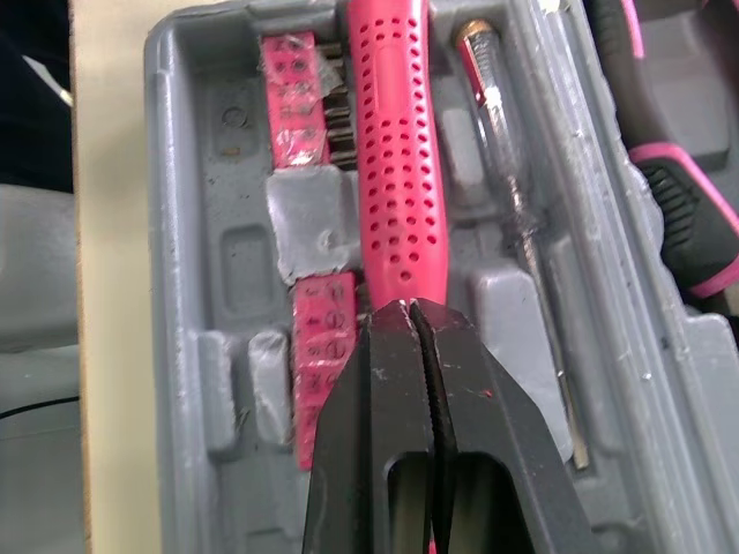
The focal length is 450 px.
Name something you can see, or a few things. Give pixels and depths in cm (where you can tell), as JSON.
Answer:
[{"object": "clear tester screwdriver", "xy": [508, 196]}, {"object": "pink-handled hammer", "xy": [393, 173], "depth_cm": 11.4}]

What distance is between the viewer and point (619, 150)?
0.123 meters

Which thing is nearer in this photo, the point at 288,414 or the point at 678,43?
the point at 288,414

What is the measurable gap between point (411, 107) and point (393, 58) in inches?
0.63

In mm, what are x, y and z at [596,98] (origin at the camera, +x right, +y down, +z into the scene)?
(63, -50, 129)

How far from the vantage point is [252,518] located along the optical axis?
0.113 m

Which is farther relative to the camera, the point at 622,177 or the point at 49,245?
the point at 49,245

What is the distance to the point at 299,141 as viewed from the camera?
0.417 ft

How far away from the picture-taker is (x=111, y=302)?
0.143 metres

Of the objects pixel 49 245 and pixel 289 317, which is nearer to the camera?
pixel 289 317

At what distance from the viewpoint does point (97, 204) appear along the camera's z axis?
151mm

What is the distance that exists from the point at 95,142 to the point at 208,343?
9.3 cm

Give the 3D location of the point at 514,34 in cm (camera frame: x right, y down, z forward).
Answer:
(4.0, -7.1, 13.2)

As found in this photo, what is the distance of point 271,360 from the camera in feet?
0.373

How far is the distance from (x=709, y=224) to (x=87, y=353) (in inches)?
7.26

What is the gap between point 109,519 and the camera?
0.423ft

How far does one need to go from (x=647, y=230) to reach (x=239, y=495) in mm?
126

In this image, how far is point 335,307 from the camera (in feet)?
0.383
